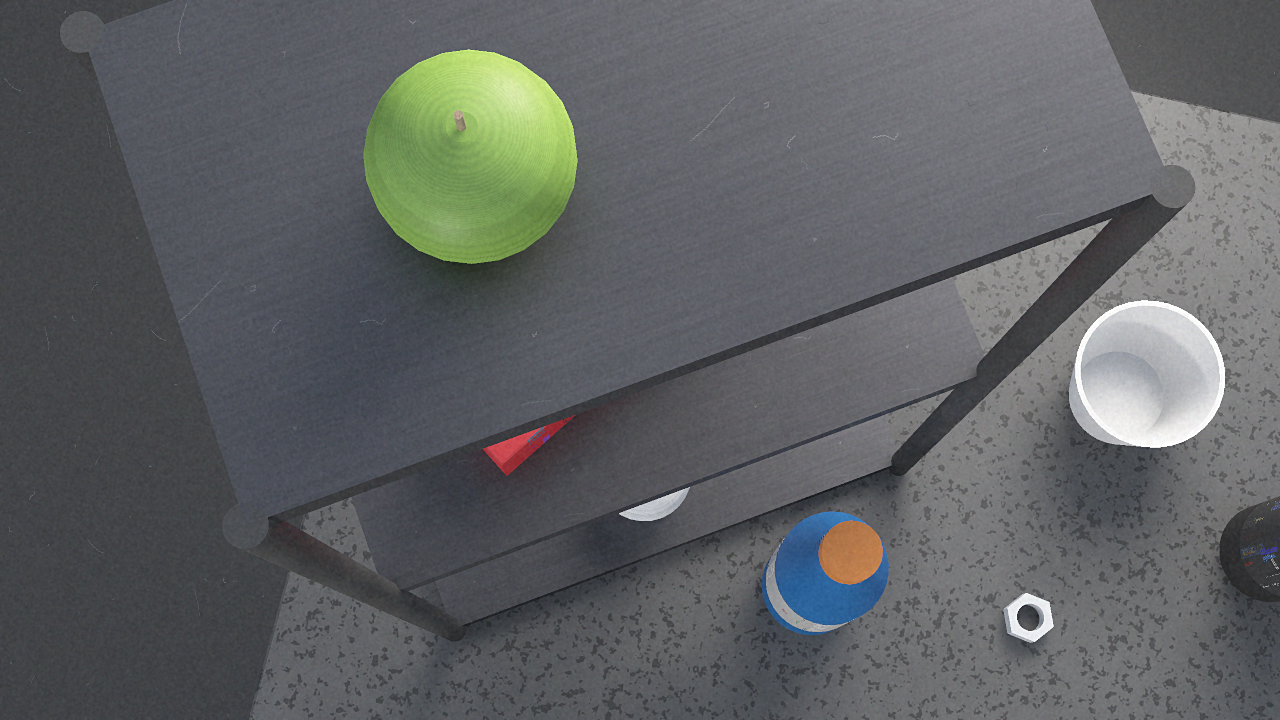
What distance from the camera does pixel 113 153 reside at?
6.550 ft

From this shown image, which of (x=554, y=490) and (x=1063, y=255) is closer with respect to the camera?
(x=554, y=490)

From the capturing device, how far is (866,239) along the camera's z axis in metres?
0.553

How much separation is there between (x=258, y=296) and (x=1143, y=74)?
1.628 metres

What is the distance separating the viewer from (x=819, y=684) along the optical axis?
3.702ft

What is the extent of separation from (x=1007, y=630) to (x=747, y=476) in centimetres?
18.4

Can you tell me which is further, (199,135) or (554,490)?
(554,490)

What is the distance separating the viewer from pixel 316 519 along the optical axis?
114.8 cm

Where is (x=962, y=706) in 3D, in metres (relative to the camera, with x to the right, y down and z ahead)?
(0.195, 0.209, 1.126)

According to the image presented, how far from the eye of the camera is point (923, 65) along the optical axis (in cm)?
56.4

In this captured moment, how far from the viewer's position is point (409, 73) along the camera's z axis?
1.697 feet

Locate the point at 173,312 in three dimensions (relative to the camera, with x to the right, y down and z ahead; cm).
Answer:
(-49.2, -5.0, 196.3)

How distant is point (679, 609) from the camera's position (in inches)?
44.77

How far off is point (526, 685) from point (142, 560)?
0.900 meters

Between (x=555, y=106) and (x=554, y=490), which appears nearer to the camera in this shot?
(x=555, y=106)

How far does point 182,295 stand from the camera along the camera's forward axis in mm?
550

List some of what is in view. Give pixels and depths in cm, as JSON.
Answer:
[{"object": "nut", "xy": [1042, 613], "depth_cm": 112.5}, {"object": "bottle", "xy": [825, 573], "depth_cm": 93.3}]

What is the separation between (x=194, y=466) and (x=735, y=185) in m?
1.469
